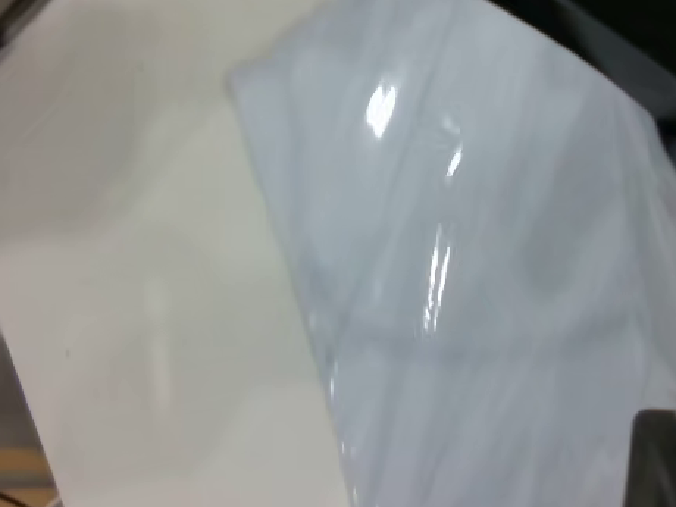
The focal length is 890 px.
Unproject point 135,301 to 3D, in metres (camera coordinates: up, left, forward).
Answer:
(-0.022, 0.090, 0.402)

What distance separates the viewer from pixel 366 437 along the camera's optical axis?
314 millimetres

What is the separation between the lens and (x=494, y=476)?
28.3cm

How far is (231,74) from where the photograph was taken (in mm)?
390

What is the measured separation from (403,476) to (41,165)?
0.25 metres

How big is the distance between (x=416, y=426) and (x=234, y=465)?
90 mm

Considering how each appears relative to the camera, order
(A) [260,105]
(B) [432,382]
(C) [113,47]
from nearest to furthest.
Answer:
(B) [432,382] < (A) [260,105] < (C) [113,47]

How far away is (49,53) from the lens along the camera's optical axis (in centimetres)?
46.0

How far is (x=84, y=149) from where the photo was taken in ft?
1.43

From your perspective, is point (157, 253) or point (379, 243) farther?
point (157, 253)

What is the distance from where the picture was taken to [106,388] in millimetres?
403

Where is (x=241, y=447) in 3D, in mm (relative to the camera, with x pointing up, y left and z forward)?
(-77, 38, 357)

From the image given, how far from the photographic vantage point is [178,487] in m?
0.37

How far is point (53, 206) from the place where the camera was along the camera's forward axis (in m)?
0.44

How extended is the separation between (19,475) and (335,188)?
97.4 cm

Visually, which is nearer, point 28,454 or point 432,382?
point 432,382

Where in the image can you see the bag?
[484, 282]

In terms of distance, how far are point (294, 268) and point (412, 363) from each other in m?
0.07
